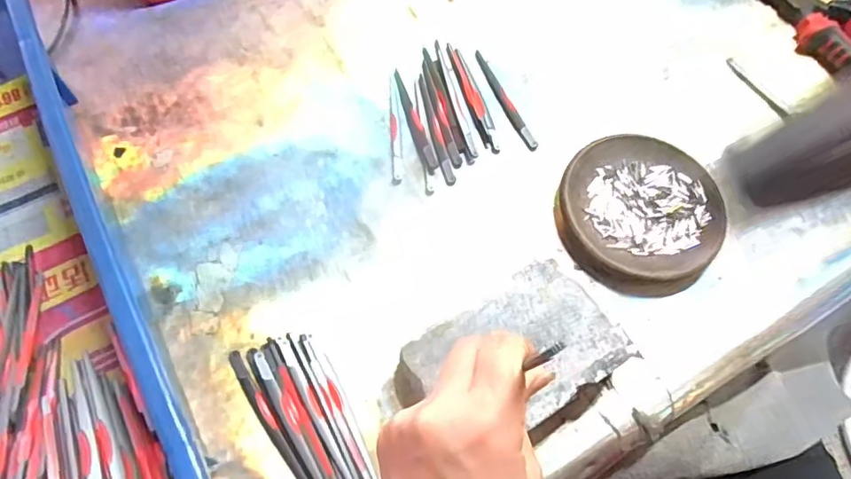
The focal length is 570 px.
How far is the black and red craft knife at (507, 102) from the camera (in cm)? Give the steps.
Edges: (475, 53), (535, 150)
Real span across the view ≈ 9.0 cm
Apparent span = √((535 − 475)² + (150 − 53)²) = 114 px
Distance = focal length × real span / apparent span = 570 × 9.0 / 114 = 45.0 cm
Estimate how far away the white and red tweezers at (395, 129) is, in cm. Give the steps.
Edges: (393, 75), (398, 185)
Real span across the view ≈ 8.4 cm
Apparent span = √((398 − 393)² + (185 − 75)²) = 110 px
Distance = focal length × real span / apparent span = 570 × 8.4 / 110 = 43.5 cm
